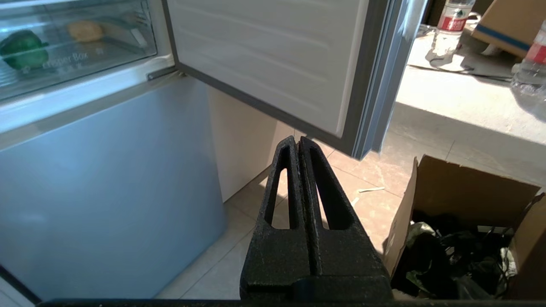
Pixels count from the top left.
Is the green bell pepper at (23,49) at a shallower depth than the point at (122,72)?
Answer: yes
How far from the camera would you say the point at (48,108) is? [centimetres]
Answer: ~57.2 centimetres
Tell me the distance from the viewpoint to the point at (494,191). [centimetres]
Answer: ~97.6 centimetres
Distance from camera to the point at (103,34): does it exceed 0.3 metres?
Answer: yes
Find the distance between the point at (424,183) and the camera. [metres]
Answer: ~1.066 metres
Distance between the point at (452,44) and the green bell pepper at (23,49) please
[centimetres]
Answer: ~95.5 centimetres
